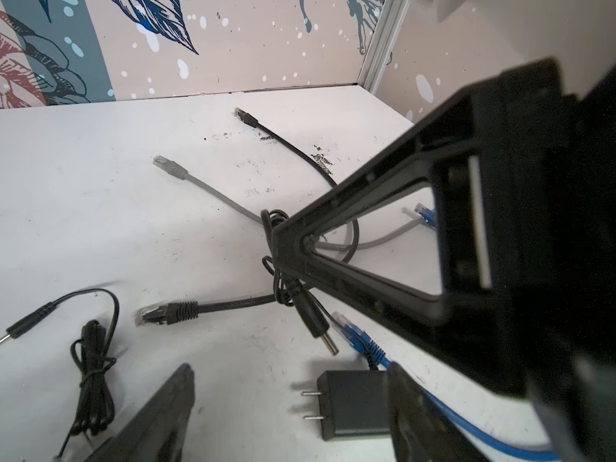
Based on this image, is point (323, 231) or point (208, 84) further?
point (208, 84)

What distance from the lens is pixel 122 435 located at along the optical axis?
6.1 cm

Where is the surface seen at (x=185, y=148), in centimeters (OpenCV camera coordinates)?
(-16.3, -10.3, 33.0)

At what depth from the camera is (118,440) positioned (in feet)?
0.196

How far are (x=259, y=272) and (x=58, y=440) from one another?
16.0 centimetres

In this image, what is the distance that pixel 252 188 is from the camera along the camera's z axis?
0.312 m

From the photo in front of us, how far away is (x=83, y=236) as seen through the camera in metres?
0.217

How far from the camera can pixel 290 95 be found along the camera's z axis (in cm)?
50.8

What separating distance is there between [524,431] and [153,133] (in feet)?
1.555

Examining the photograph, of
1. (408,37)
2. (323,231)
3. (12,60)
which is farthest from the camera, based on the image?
(408,37)

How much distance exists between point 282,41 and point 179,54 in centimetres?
20.2

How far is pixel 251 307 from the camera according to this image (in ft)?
0.716

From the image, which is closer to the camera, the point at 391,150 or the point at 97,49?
the point at 391,150

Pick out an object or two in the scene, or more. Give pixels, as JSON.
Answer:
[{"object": "power cord", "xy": [280, 295]}]

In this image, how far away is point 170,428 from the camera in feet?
0.255

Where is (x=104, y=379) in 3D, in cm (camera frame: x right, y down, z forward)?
(-12.7, 8.6, 15.3)

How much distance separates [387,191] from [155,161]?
0.301m

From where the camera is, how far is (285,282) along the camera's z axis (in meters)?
0.108
